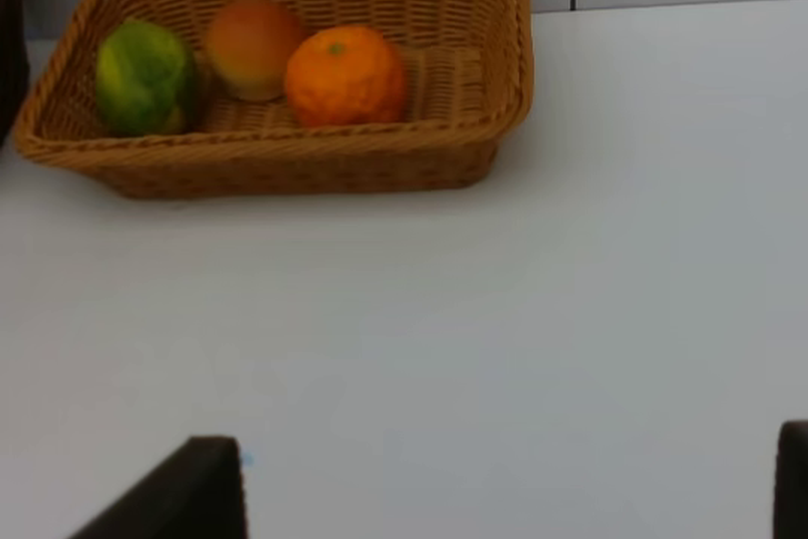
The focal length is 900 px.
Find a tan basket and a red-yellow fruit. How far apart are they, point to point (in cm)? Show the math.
Tan basket: pixel (298, 165), depth: about 52.3 cm
Red-yellow fruit: pixel (250, 47), depth: about 58.9 cm
Gap across the image: about 9.3 cm
Depth gap = 58.9 - 52.3 = 6.6 cm
Straight-line distance = sqrt(gap across the image^2 + depth gap^2) = sqrt(9.3^2 + 6.6^2) = 11.4 cm
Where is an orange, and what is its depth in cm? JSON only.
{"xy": [346, 77], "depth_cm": 53.5}
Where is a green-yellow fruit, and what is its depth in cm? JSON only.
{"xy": [147, 77], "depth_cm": 54.0}
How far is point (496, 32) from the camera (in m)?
0.591
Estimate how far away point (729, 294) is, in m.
0.479
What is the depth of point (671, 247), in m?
0.506
